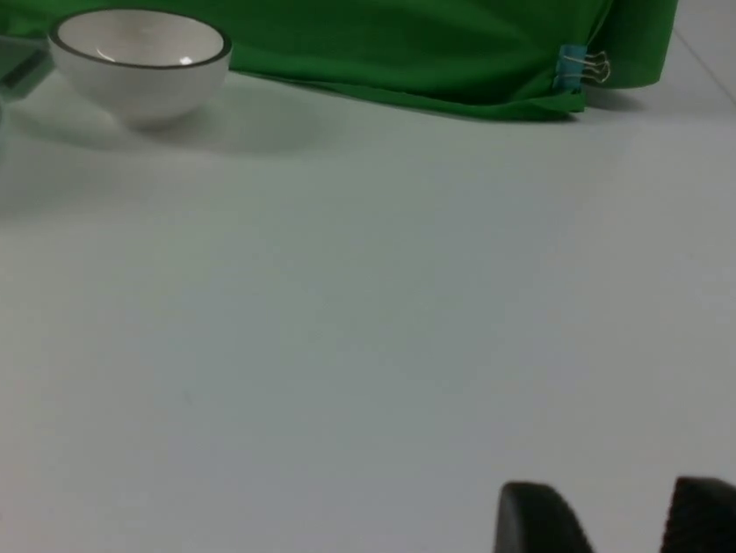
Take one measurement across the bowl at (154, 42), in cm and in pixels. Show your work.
Actual span ≈ 10.5 cm
Edge pixels: (53, 58), (225, 77)
Span in pixels = √((225 − 53)² + (77 − 58)²) = 173 px
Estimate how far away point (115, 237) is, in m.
0.42
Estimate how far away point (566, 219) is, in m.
0.50
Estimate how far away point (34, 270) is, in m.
0.39
